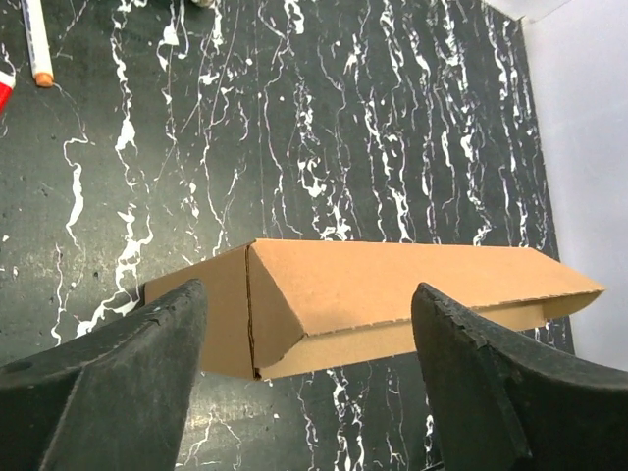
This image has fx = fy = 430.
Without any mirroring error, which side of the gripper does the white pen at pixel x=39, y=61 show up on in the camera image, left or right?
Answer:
left
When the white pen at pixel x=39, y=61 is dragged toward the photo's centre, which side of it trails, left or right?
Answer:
left
